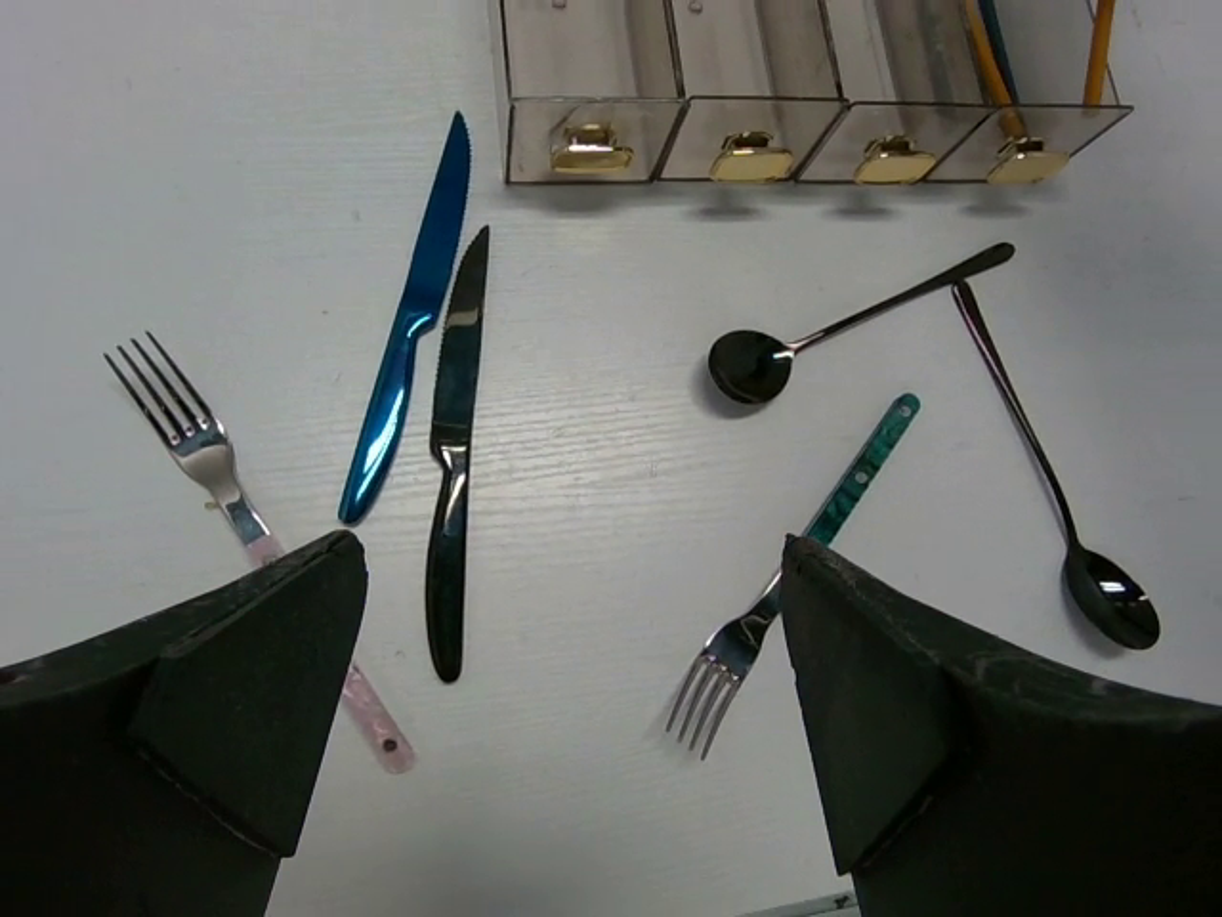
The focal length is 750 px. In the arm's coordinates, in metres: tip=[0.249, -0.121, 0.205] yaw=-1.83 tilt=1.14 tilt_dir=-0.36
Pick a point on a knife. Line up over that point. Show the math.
Knife: at (464, 319)
Spot straight below the gripper: (501, 608)
Gap right in the image ≈ -0.022 m
Gap up in the image ≈ 0.136 m
Image right, in the arm's axes = (cos(yaw), sin(yaw)) = (cos(-1.83), sin(-1.83)) = (-0.256, -0.967)
Image up, in the arm's axes = (-sin(yaw), cos(yaw)) = (0.967, -0.256)
Move = gap right * image right + gap up * image up = -0.022 * (-0.256, -0.967) + 0.136 * (0.967, -0.256) = (0.137, -0.014) m
Goal = tip + move = (0.249, -0.121) + (0.137, -0.014) = (0.386, -0.135) m
Distance to move = sqrt(0.137^2 + (-0.014)^2) = 0.138 m
Lined up before moving (within 0.02 m)? 0.138 >= 0.02, so no
